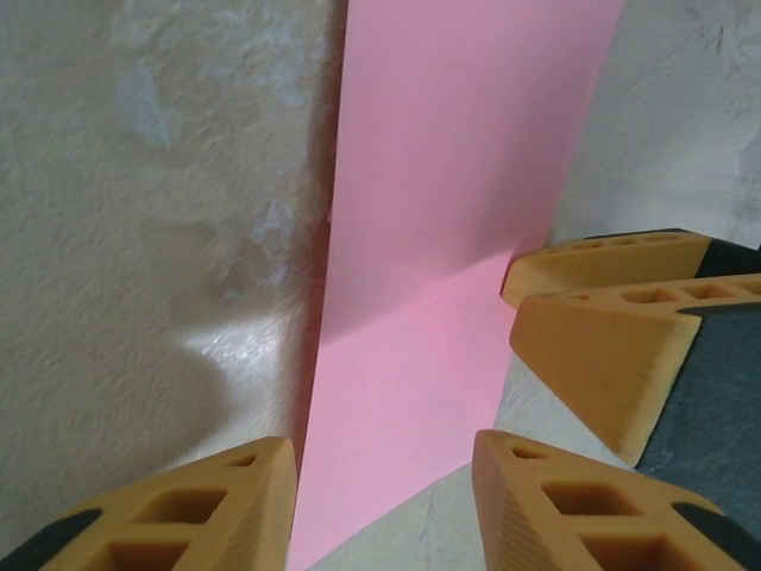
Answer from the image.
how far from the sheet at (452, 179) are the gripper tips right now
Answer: 6.9 cm
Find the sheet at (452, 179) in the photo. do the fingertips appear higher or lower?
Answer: lower
